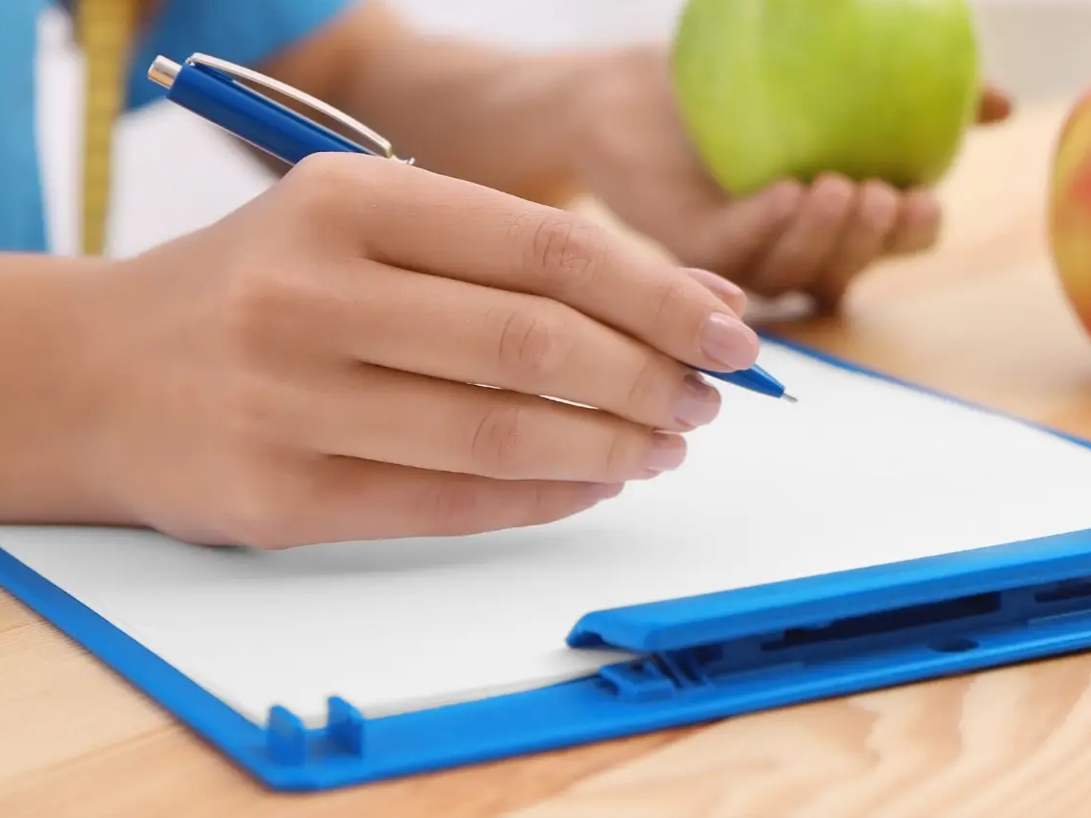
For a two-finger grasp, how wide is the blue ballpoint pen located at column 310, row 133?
about 12 mm
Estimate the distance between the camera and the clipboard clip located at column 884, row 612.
about 561 mm
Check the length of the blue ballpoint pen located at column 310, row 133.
about 139 mm
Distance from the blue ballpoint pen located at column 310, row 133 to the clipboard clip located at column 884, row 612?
about 157 mm
